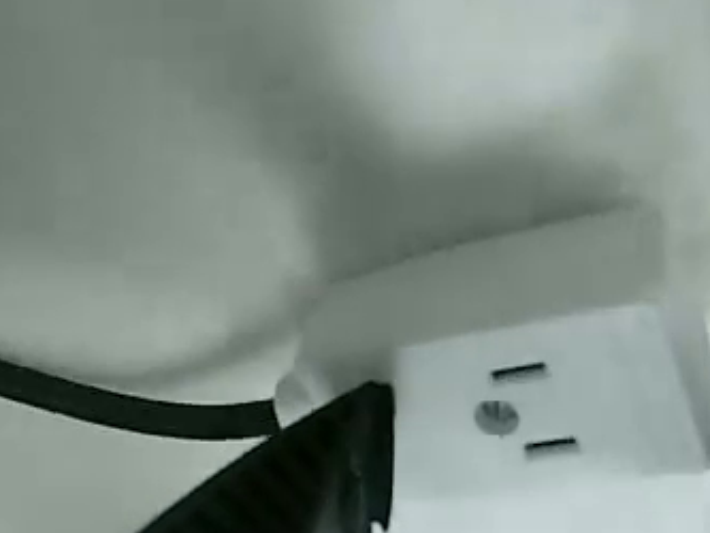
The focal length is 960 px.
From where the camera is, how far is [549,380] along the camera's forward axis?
0.409ft

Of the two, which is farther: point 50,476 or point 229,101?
point 50,476

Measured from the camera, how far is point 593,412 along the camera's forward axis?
0.126 meters

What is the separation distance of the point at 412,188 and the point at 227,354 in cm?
4.4

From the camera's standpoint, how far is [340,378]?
137 millimetres

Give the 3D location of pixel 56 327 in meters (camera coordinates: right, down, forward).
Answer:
(-0.047, 0.010, 0.157)

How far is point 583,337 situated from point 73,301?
8.0cm

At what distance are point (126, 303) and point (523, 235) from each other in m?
0.063

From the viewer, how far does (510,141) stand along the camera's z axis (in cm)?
12.4

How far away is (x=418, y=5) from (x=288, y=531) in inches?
2.45

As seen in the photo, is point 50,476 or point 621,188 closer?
point 621,188

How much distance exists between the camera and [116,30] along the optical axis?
12.4 cm

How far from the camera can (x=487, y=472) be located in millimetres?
139

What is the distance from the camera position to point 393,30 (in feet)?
0.384

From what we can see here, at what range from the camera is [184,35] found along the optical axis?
0.402 ft

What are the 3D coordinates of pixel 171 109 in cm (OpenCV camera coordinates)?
(-2.4, -2.0, 13.0)

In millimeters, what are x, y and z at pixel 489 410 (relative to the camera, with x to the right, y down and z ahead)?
(19, 20, 133)

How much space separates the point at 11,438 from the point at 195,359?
0.134 ft

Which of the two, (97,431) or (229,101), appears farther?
(97,431)

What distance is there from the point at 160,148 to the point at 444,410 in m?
0.053

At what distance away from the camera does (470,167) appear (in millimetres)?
127
